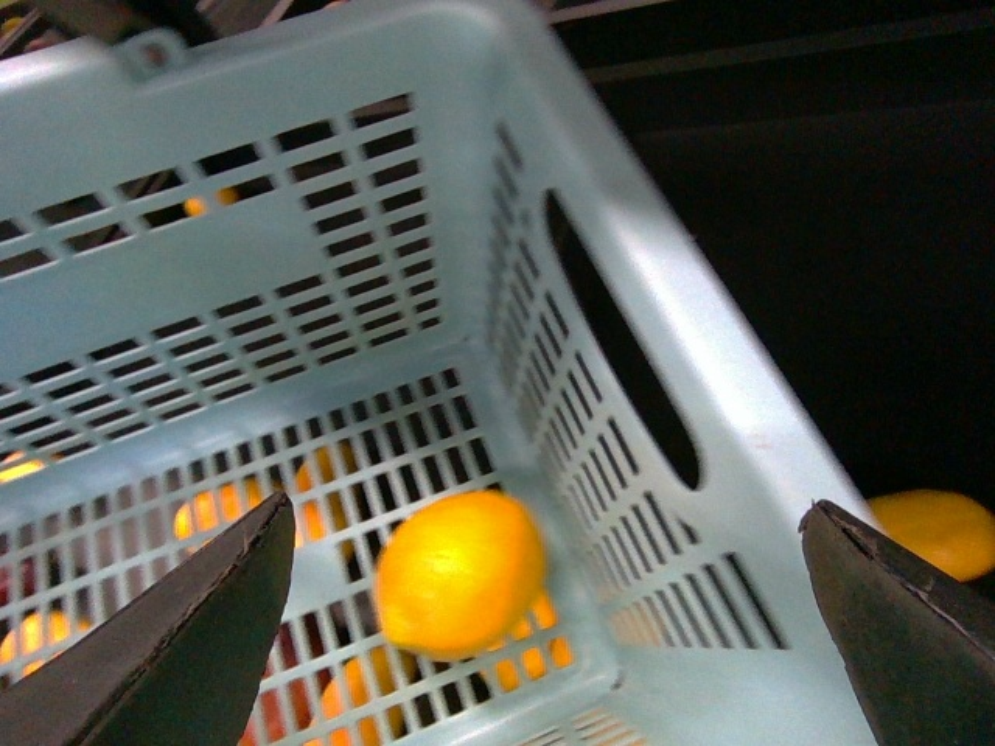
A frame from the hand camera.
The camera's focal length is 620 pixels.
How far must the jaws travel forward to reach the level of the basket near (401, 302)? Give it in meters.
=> 0.215 m
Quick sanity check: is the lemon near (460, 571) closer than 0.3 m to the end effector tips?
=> yes
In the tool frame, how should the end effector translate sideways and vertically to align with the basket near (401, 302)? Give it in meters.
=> left 0.057 m, down 0.053 m
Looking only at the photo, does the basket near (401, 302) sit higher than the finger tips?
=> yes
